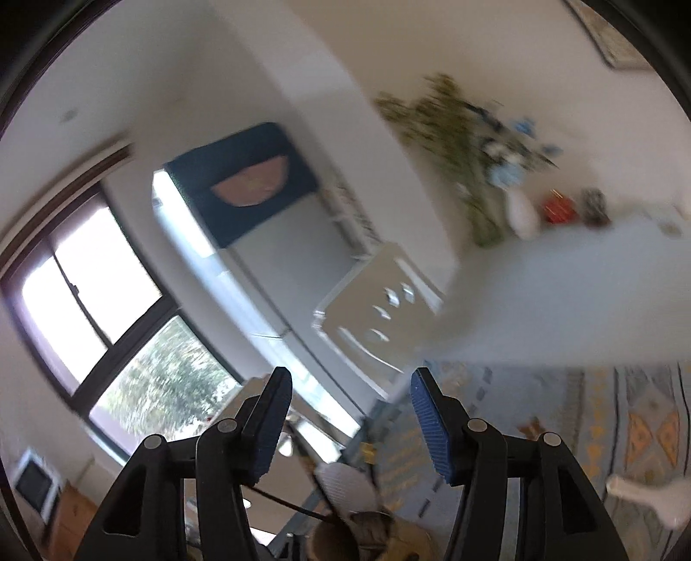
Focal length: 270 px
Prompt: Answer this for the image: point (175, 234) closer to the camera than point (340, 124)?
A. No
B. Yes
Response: A. No

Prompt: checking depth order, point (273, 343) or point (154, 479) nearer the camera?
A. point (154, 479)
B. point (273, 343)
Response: A. point (154, 479)

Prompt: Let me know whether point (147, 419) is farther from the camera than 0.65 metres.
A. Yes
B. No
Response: A. Yes

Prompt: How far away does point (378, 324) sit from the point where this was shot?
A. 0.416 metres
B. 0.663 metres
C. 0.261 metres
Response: B. 0.663 metres

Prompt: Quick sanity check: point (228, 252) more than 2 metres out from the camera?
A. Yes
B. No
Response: B. No

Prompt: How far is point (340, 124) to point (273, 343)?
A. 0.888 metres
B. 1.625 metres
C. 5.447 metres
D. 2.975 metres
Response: A. 0.888 metres

